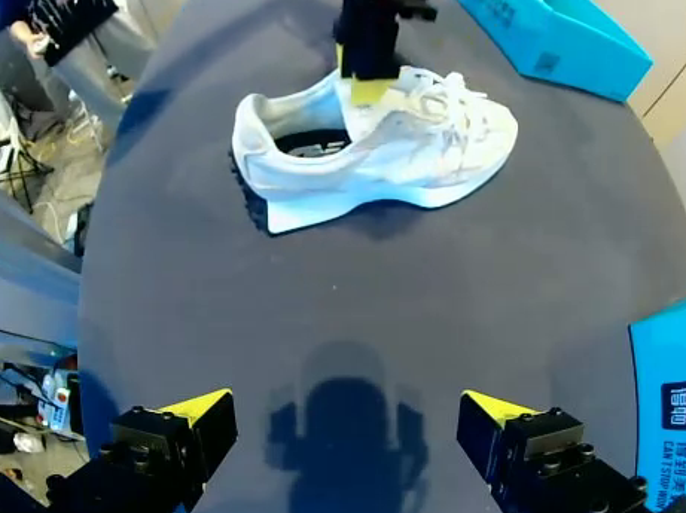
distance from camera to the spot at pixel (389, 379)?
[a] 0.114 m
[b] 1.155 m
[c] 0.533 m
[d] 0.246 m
d
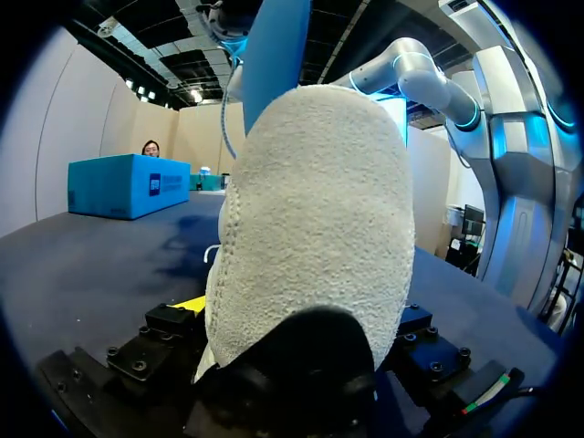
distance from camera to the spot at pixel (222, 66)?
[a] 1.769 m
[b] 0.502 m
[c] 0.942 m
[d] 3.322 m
d
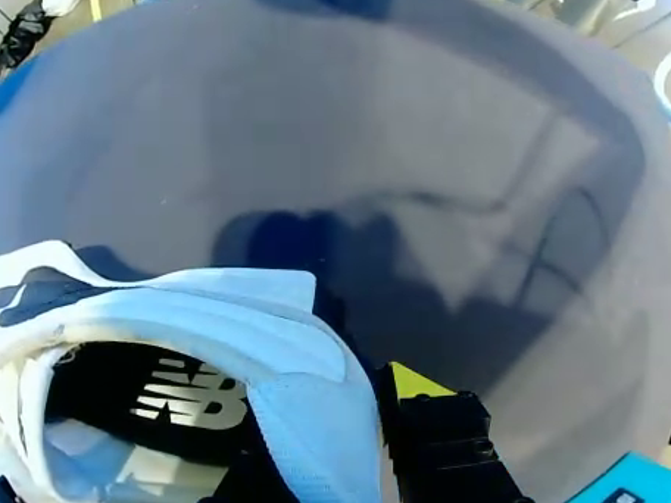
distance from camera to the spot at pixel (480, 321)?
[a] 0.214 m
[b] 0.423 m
a
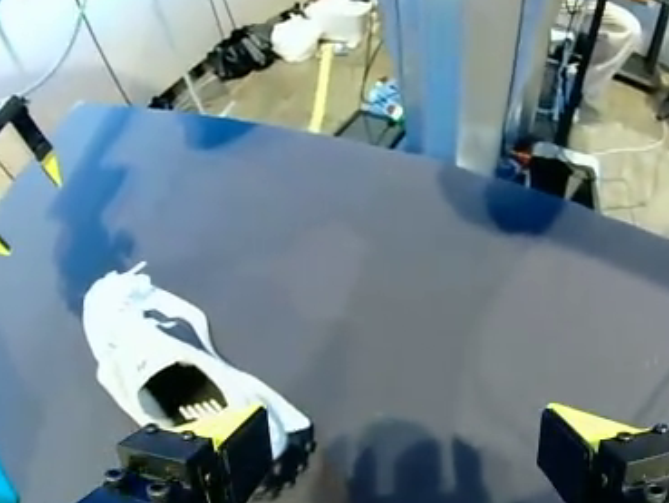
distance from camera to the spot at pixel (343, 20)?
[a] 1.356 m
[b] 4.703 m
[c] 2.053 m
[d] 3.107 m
c
